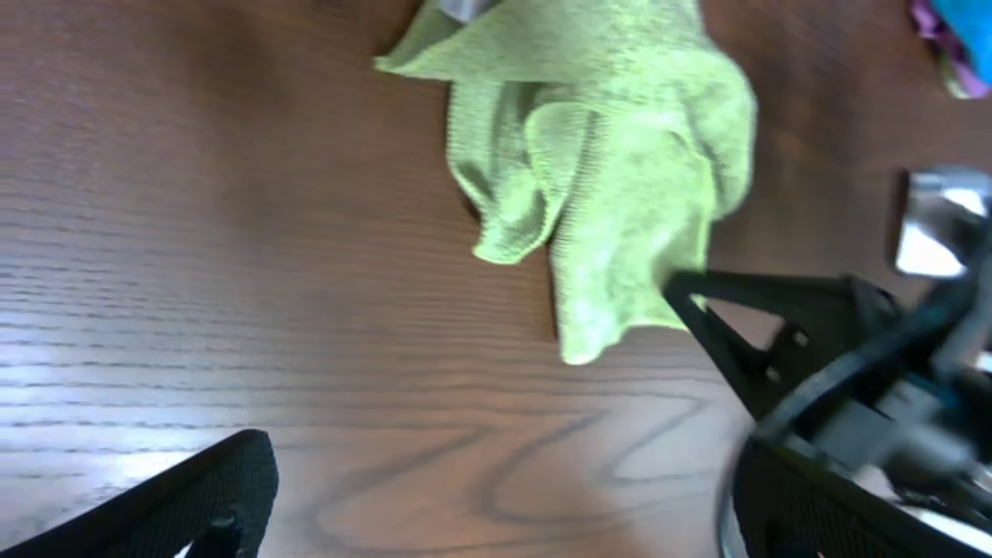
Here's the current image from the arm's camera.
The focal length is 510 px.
The arm's lateral step to align the jaws with the green cloth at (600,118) is 1.6 inches to the right.
In image space, the end effector points at the green cloth after moving up.
For the fingertips to be even with the green cloth, the arm must advance 5.7 inches.
